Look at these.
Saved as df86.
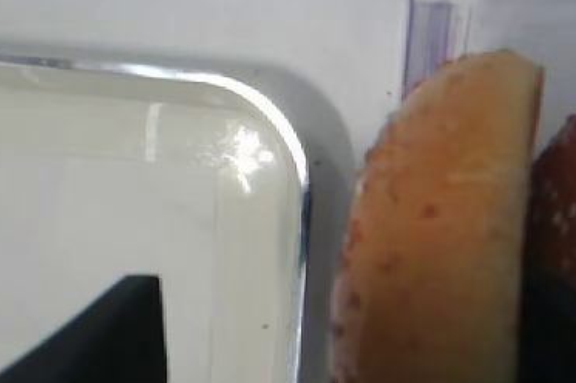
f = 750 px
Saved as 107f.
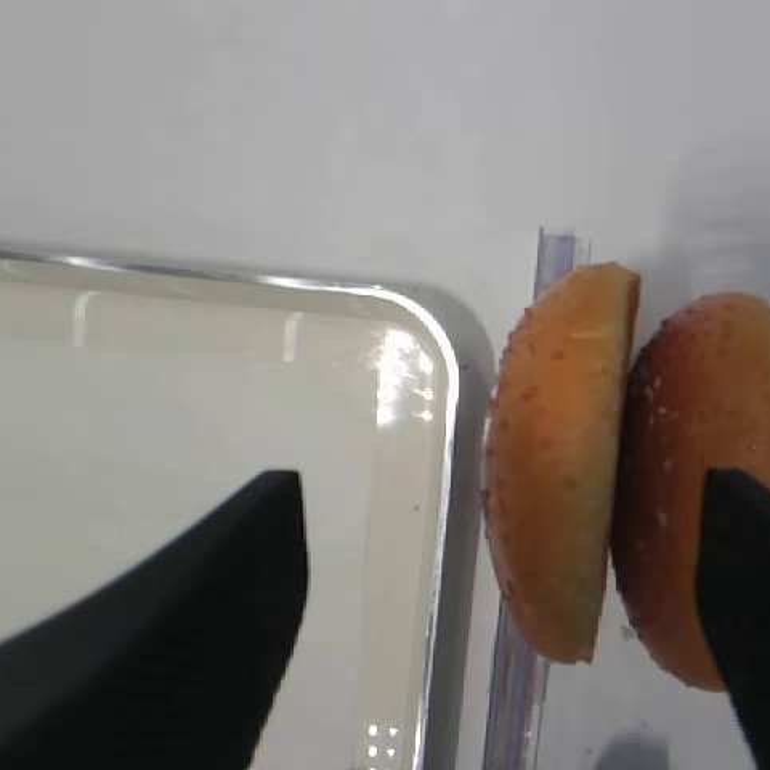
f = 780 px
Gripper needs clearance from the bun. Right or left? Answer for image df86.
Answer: left
